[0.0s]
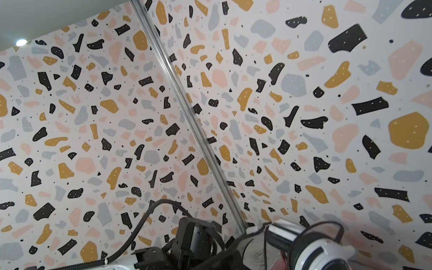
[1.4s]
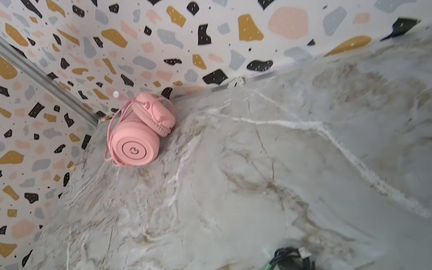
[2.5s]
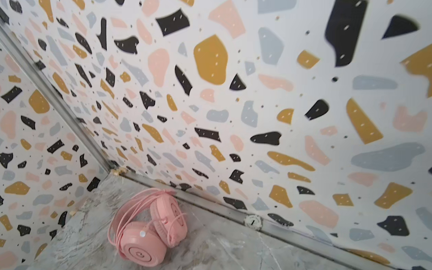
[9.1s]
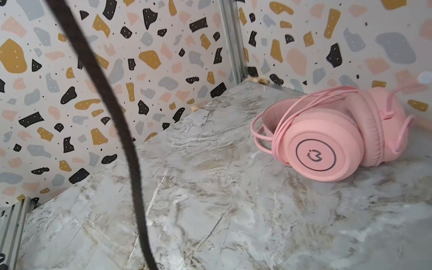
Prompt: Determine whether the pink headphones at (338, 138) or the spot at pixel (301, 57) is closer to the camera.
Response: The pink headphones at (338, 138)

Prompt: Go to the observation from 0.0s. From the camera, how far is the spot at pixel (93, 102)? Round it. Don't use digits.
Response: Twenty-nine inches

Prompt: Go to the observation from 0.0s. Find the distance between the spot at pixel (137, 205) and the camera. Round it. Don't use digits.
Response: Thirty inches

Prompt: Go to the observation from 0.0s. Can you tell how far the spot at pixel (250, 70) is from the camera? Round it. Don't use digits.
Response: Twenty-six inches

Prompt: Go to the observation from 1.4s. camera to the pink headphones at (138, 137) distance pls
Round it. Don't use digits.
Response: Seventeen inches

